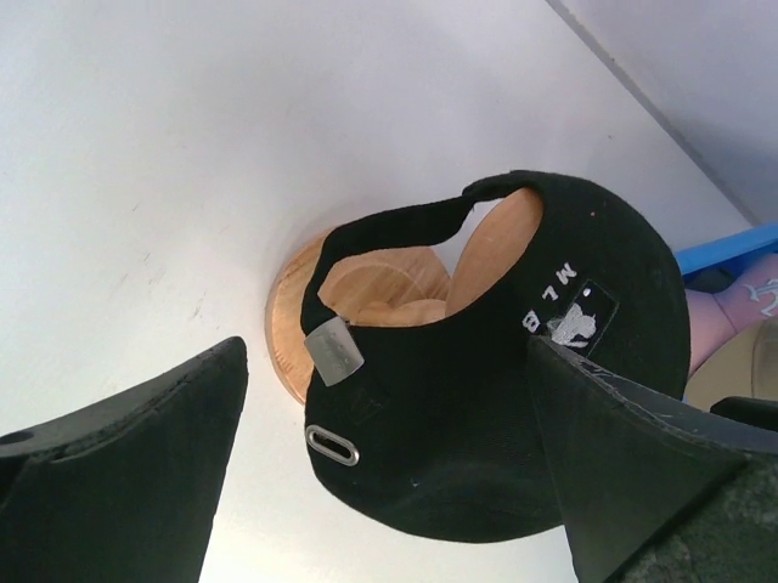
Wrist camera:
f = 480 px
Q: To get the black cap @ (422, 434) sharp after focusing on the tan cap @ (742, 369), would the focus have to move closer in?
A: yes
Q: To make 'the tan cap @ (742, 369) is ___ the camera than the black cap @ (422, 434)' false, which would you put in the blank, closer to or farther from?
A: closer to
Q: If you had to point to where the tan cap @ (742, 369) is, would you point right or left of centre?
A: right
Q: Sliding the camera sideways to centre the tan cap @ (742, 369), which way should it move, right or left?
A: right
